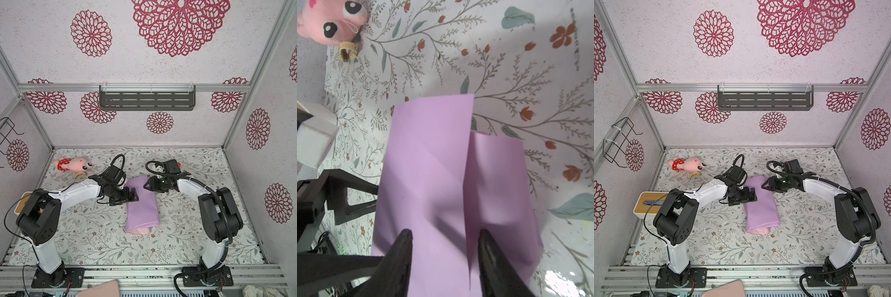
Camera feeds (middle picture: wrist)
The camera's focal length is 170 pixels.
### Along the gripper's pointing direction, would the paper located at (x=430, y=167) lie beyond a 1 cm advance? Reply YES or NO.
YES

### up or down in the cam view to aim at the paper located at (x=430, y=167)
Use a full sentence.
Pointing the TCP at the paper located at (x=430, y=167) means moving it in the image up.

